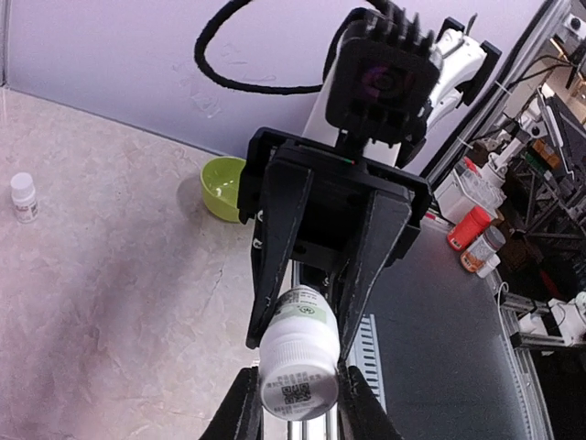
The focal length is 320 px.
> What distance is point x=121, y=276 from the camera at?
about 333 mm
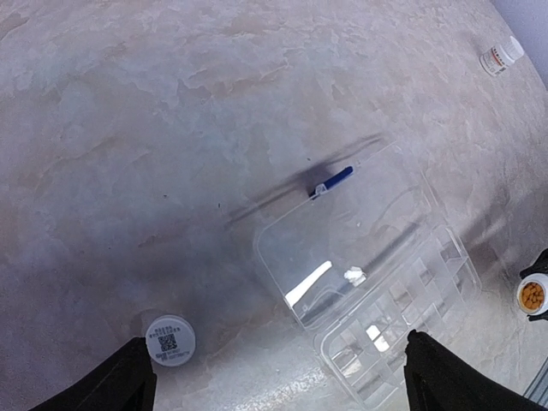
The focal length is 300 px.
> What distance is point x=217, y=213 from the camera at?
about 166 mm
